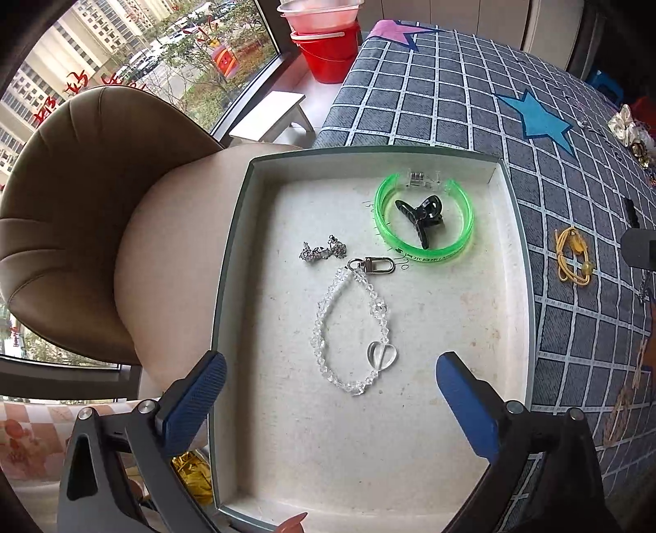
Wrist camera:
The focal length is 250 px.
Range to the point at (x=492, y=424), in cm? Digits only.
5.6
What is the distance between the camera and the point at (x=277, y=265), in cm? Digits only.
19.5
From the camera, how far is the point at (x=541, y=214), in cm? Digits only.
16.5
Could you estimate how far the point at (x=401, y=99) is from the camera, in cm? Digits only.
22.4
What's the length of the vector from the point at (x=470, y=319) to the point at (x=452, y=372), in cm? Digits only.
8.6
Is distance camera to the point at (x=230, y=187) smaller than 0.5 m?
Yes
